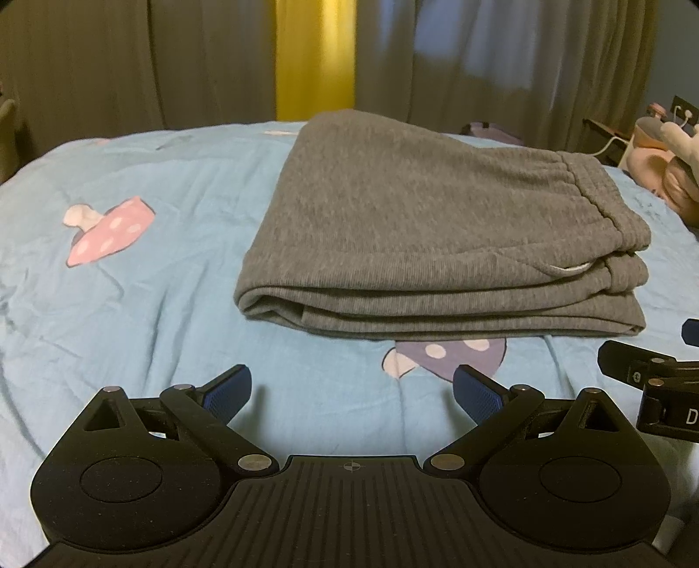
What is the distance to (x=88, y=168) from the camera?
353 millimetres

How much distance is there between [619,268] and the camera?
19.2 cm

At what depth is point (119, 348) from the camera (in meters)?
0.17

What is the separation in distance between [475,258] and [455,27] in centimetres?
118.6

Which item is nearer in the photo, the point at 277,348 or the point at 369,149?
the point at 277,348

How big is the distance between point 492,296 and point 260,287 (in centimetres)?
13.9

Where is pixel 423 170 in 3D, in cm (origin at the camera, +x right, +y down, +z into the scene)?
(6.0, -10.5, 26.6)

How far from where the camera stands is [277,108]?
1038 millimetres

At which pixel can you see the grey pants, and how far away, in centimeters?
(415,227), 21.6 centimeters

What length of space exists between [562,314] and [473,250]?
83 millimetres

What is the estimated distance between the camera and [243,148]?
1.236 ft

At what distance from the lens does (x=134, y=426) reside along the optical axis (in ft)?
0.21

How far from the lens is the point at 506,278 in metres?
0.18

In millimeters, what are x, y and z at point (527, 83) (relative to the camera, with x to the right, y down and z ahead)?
(713, -851, 1003)

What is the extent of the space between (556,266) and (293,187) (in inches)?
7.70

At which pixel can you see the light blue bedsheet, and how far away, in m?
(153,271), 0.220 m

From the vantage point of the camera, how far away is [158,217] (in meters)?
0.27

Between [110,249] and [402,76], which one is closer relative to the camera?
[110,249]

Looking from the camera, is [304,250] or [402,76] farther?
[402,76]
